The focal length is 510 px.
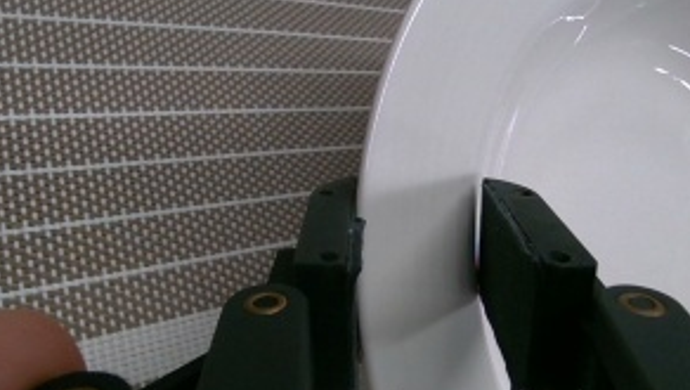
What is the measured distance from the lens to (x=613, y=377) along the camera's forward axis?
6.1cm

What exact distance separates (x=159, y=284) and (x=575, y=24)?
123 millimetres

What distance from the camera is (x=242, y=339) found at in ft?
0.214

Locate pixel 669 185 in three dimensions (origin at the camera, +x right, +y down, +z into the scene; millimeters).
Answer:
(108, -3, 164)

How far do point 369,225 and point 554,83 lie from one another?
0.267 ft

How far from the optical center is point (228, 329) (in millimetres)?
67

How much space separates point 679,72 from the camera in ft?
0.516

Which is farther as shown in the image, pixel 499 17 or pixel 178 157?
pixel 178 157

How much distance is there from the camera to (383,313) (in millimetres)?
90

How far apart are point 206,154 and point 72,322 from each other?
0.164 feet

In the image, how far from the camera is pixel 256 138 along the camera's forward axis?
0.475 ft

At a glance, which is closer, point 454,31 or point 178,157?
point 454,31

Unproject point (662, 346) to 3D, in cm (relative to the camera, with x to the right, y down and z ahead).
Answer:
(3.8, 1.8, 5.9)

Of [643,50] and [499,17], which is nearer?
[499,17]

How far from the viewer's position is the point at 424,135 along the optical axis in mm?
96

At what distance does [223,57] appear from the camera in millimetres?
148

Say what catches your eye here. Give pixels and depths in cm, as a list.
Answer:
- plate [677, 147]: 16.3 cm

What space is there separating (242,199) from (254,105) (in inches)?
1.14
